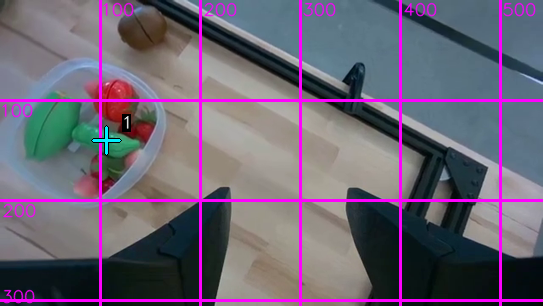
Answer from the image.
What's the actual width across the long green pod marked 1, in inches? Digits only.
1.1
